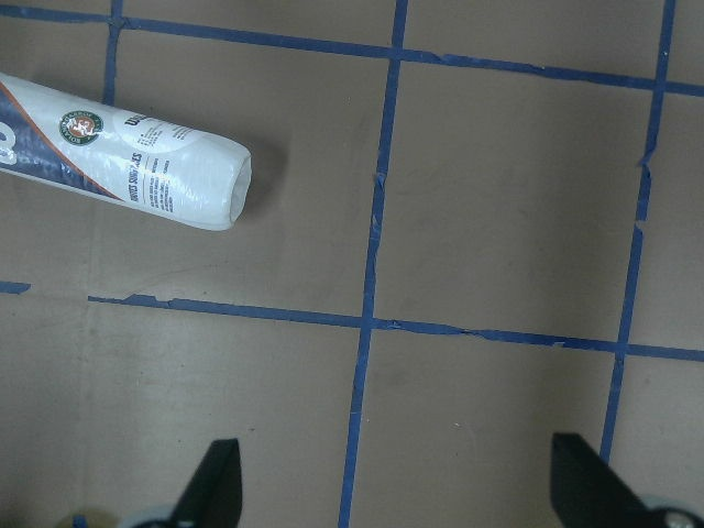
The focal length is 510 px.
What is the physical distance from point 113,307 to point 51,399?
10.4cm

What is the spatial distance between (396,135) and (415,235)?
0.090 m

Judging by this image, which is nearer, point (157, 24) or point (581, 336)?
point (157, 24)

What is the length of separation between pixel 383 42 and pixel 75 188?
278mm

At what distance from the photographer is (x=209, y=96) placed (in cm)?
43.9

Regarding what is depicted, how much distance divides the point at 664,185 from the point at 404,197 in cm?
23.6

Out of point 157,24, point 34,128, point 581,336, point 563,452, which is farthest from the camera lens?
point 581,336

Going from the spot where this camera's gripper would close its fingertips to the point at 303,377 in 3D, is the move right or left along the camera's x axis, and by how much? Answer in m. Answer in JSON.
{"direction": "left", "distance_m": 0.061}

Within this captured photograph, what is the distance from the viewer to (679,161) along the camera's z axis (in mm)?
455

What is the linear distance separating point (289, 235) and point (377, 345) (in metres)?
0.127

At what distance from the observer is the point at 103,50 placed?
1.422 ft

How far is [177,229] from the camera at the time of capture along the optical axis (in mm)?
449

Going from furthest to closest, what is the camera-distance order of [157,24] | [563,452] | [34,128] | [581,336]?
[581,336]
[157,24]
[34,128]
[563,452]

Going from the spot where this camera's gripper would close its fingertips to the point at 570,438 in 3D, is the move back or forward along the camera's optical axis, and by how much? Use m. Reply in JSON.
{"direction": "back", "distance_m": 0.019}

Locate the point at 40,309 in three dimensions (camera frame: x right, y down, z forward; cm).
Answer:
(-28.4, 4.4, 45.1)

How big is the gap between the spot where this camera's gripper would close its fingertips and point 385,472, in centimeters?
34.2

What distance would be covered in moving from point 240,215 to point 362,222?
0.354 ft

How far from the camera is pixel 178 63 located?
1.431 ft

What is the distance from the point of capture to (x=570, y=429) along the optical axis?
0.474m

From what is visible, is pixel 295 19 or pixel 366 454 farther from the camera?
pixel 366 454

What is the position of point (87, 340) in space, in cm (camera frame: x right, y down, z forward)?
(-24.3, 7.2, 45.4)

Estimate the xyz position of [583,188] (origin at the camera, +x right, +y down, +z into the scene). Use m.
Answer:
(0.201, -0.064, 0.454)

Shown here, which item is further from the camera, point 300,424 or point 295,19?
point 300,424

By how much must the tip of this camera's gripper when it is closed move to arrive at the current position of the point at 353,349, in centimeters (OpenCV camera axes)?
(-1.5, 2.0, 30.2)

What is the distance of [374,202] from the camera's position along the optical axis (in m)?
0.451

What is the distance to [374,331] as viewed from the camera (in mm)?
461

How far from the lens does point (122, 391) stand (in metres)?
0.459
